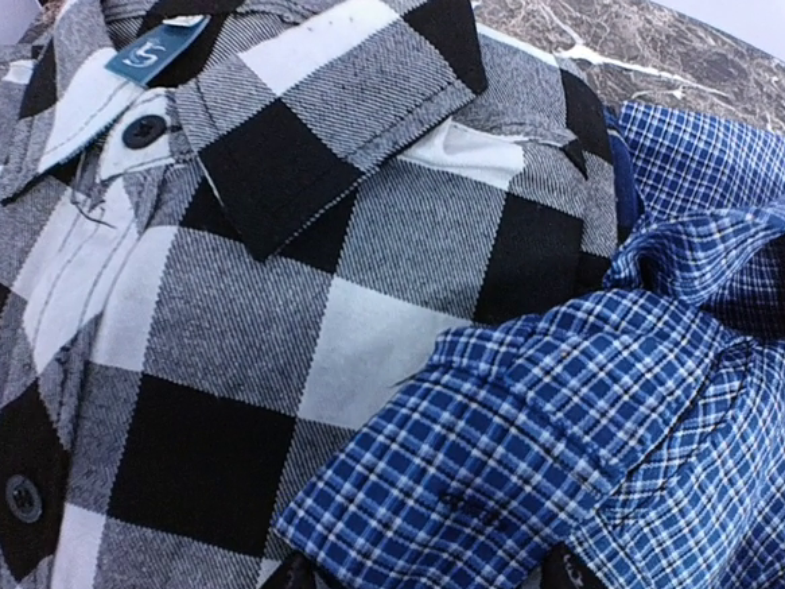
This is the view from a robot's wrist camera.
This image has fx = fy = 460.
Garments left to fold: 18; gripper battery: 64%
> my fingertips and the point located at column 498, row 444, less than 2.1 cm apart?
No.
> How far ahead of your fingertips is the black-and-white plaid shirt located at column 228, row 268, counting only the way the gripper faces, in centimeters?
3.1 cm.
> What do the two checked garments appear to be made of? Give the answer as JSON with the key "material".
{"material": "woven fabric"}
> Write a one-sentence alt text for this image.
A black-and-white plaid shirt lies beside a crumpled blue checked garment on a marbled surface.
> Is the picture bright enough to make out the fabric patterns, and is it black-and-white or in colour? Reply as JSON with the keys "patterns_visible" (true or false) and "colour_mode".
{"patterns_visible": true, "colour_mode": "colour"}
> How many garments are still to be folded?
18 garments
